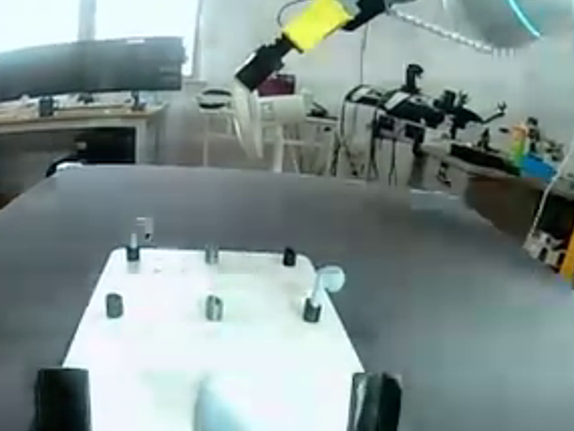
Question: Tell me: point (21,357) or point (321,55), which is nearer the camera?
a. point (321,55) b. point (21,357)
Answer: b.

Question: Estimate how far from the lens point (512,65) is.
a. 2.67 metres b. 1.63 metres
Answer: a.

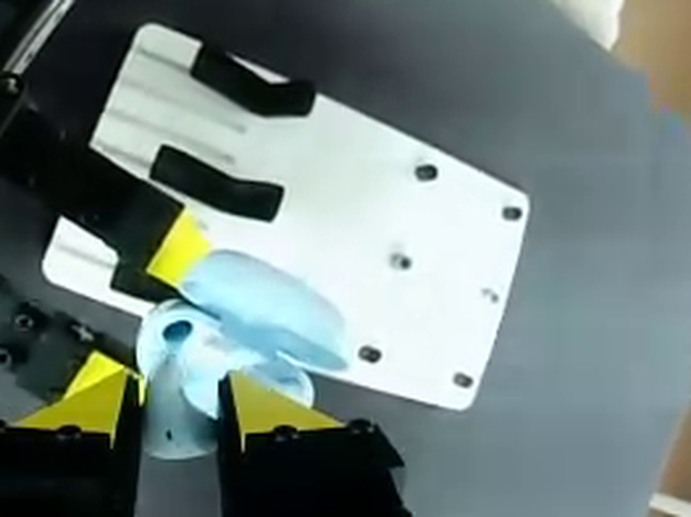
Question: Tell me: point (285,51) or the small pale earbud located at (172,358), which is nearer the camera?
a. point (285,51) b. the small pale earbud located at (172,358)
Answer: b.

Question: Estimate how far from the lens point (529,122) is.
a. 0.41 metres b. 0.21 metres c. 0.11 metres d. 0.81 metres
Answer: a.

